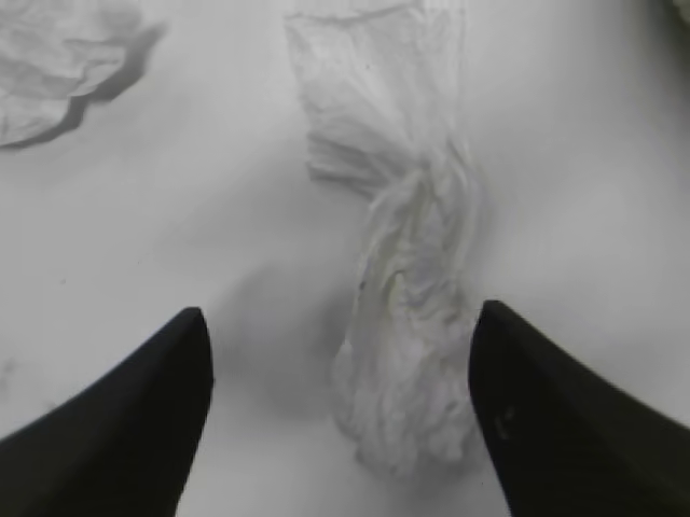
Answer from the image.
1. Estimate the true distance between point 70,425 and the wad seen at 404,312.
0.092 m
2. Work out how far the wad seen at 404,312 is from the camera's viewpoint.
0.147 m
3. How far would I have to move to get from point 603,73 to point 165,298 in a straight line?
0.142 m
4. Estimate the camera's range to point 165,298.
0.167 m
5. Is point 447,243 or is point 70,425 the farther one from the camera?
point 447,243
